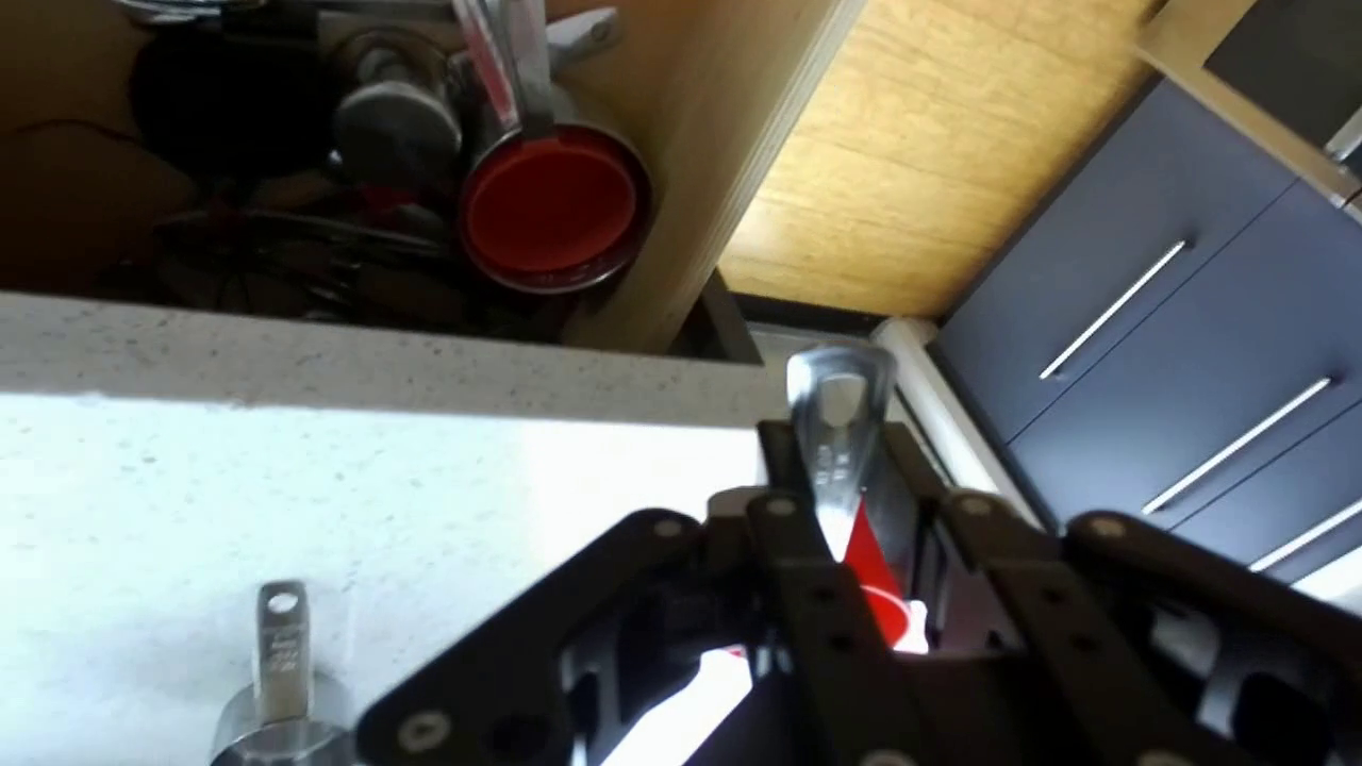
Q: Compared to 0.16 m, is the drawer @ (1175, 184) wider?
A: Yes.
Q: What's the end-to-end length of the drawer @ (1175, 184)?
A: About 0.65 m.
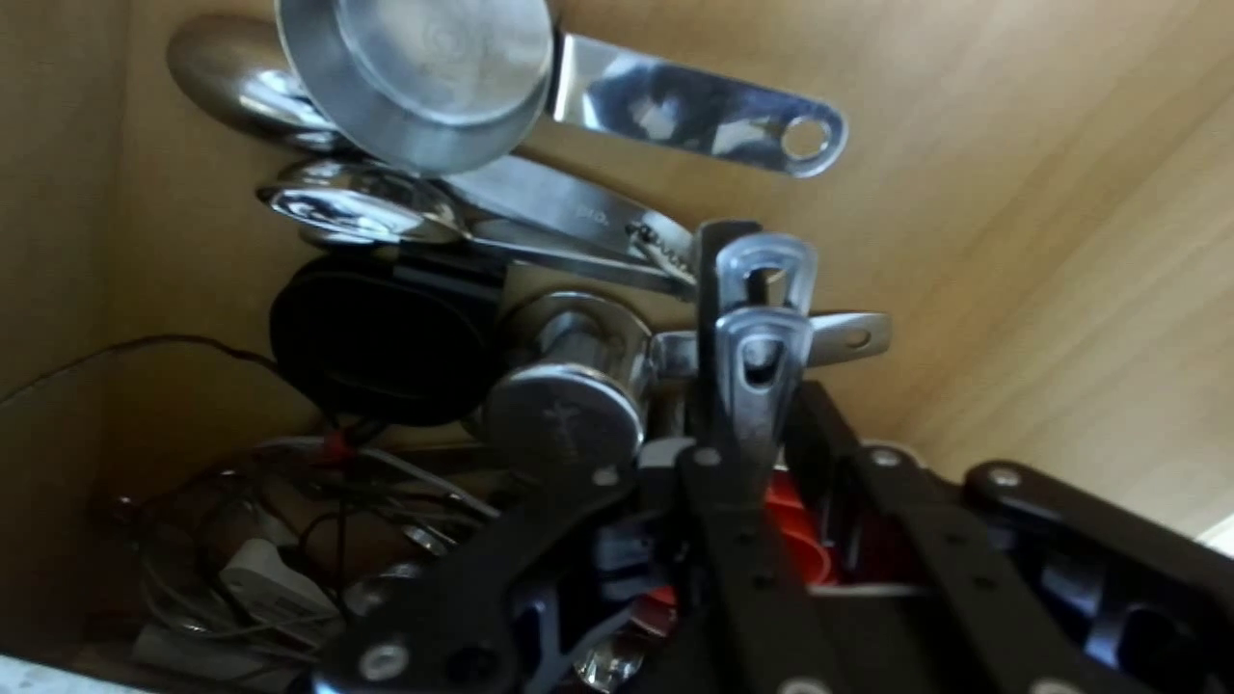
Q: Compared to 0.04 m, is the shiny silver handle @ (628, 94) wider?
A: No.
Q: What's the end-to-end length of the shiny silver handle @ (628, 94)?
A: About 0.06 m.
